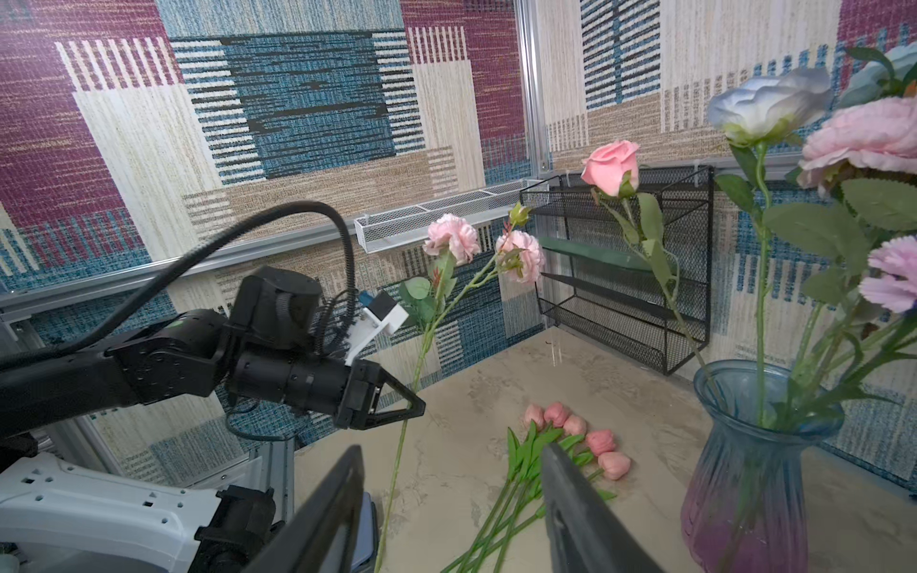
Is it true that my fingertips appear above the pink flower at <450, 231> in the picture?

No

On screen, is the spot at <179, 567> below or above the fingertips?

Below

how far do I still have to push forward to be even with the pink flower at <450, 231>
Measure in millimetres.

331

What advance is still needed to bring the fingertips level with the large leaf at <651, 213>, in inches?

10.8

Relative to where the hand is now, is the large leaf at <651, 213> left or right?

right

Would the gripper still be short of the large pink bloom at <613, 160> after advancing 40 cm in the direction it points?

No

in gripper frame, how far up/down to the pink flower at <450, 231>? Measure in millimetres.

down 40

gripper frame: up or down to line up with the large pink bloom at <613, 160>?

up

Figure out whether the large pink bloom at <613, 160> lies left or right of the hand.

right

